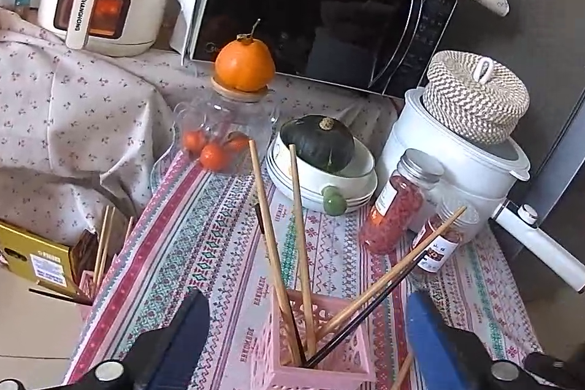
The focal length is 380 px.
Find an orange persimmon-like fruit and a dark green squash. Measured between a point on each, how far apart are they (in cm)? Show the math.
Orange persimmon-like fruit: at (243, 64), depth ≈ 46.8 cm
Dark green squash: at (325, 144), depth ≈ 53.0 cm
Difference in the image plane ≈ 14.8 cm
Depth difference = 53.0 − 46.8 = 6.2 cm
Distance = √(difference in the image plane² + depth difference²) = √(14.8² + 6.2²) = 16.0 cm
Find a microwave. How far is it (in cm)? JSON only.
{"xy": [349, 16], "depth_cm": 59.2}
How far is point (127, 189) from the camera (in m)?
0.655
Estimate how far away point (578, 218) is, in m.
0.754
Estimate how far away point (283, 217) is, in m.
0.528
